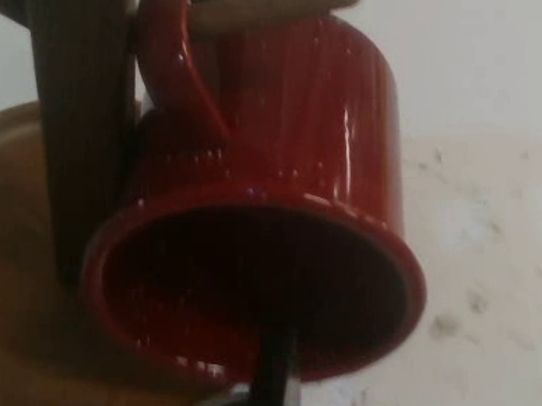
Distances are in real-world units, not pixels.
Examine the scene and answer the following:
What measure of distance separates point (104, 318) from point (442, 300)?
0.518 ft

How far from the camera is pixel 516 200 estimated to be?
0.40m

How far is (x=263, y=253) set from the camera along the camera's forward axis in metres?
0.31

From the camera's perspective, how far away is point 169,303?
29.1 cm

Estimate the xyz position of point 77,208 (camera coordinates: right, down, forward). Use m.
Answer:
(-0.063, 0.002, 0.282)

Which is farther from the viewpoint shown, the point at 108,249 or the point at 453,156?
the point at 453,156

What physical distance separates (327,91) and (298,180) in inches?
1.66

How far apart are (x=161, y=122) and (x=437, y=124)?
0.684 feet

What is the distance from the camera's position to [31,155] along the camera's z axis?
1.166 feet

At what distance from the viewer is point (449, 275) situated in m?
0.37

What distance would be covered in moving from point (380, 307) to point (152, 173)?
0.08 m

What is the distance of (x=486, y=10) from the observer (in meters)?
0.47

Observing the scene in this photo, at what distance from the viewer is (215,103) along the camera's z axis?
0.781ft

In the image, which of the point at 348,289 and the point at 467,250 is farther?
the point at 467,250

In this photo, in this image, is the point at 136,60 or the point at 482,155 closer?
the point at 136,60

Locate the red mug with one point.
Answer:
(256, 214)

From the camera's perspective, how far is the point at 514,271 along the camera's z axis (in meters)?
0.38

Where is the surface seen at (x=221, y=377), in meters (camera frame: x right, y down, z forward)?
(-0.017, 0.059, 0.286)
